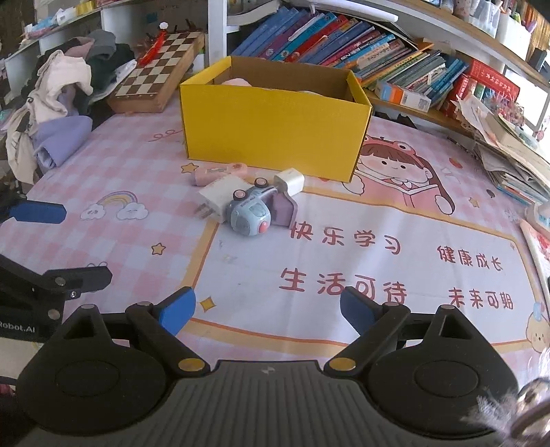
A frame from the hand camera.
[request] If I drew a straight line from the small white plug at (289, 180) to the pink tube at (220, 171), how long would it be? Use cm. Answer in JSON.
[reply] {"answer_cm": 8.8}
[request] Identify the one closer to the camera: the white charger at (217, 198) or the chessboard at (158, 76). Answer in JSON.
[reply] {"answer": "white charger"}
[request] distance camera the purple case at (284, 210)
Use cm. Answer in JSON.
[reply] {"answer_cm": 26.2}
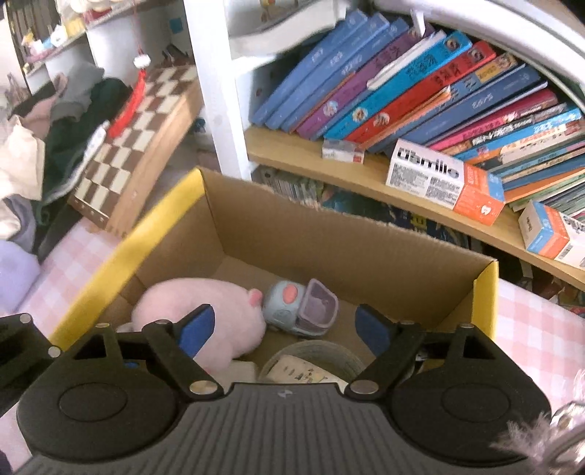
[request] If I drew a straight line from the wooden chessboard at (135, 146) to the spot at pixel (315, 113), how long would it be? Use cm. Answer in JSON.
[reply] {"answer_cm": 24.7}
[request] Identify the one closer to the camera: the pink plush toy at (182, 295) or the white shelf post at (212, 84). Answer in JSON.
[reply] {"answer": "pink plush toy"}
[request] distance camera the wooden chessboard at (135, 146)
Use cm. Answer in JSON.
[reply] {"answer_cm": 31.1}
